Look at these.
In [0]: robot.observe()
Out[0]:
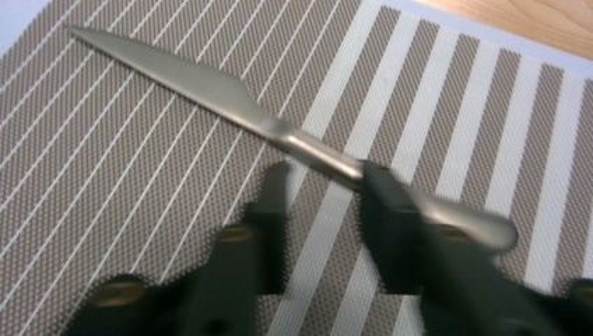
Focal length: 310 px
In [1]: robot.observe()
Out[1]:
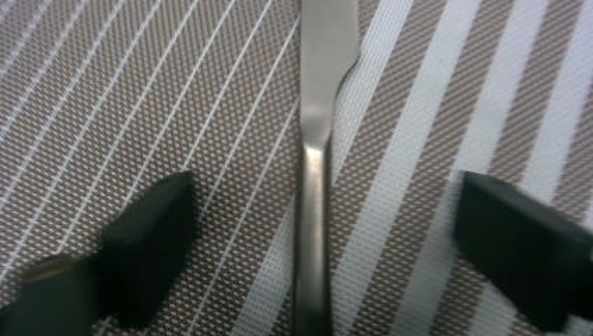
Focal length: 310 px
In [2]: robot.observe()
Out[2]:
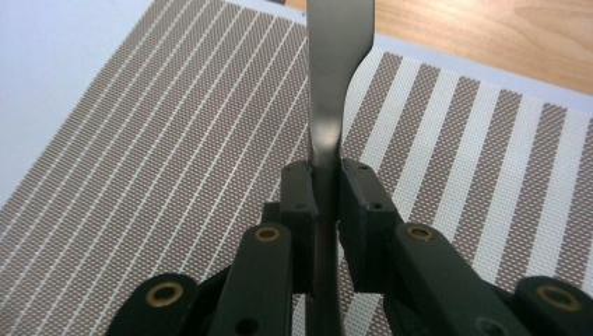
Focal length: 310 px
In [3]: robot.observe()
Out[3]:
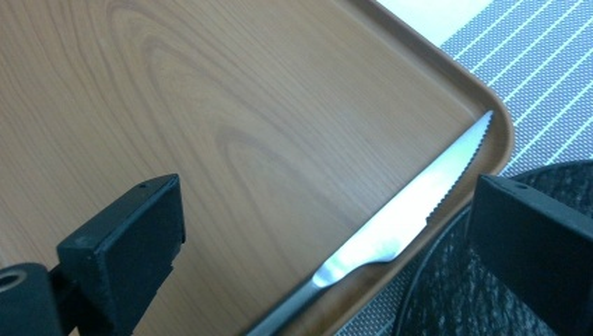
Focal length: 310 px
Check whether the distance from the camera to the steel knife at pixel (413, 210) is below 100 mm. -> no
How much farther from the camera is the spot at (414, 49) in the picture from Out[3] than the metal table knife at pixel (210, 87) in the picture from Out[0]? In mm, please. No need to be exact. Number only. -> 35
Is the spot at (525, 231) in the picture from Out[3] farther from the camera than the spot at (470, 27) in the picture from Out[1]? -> no
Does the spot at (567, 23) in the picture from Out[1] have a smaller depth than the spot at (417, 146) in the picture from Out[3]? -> yes
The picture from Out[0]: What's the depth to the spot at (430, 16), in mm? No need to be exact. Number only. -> 168
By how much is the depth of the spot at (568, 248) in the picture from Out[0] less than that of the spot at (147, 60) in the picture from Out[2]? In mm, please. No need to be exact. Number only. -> 66
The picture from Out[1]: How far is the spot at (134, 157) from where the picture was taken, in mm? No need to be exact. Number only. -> 104
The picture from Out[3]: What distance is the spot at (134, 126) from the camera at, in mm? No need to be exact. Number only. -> 182
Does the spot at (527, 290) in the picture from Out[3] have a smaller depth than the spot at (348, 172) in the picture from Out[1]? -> yes
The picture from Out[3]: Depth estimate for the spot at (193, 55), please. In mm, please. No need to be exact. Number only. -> 196
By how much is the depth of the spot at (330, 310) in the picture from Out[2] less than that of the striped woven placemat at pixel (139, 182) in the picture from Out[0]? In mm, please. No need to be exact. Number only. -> 37
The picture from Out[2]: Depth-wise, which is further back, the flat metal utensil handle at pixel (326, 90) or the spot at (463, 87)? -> spot at (463, 87)
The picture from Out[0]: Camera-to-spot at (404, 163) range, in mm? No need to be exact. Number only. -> 140
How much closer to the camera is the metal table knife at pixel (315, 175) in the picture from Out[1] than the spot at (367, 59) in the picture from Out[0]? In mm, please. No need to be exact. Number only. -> 60
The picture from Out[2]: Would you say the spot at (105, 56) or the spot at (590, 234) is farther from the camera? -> spot at (105, 56)
